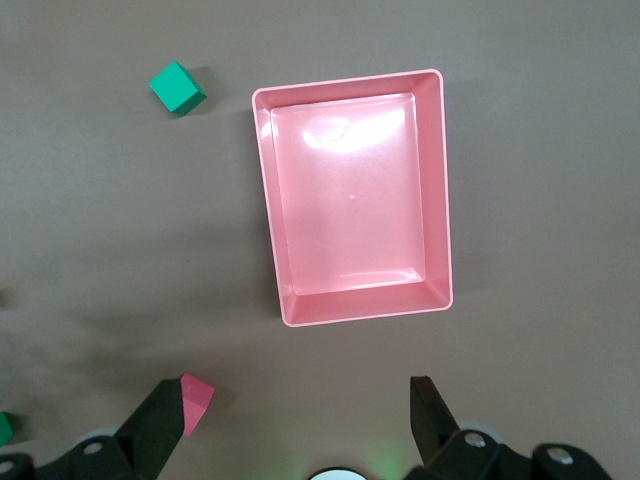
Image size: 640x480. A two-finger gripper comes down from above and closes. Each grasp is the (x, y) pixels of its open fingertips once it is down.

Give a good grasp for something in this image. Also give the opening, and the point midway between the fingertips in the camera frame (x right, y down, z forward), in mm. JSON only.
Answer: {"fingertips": [[162, 106], [200, 75]], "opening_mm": 72, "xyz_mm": [-203, -217, 554]}

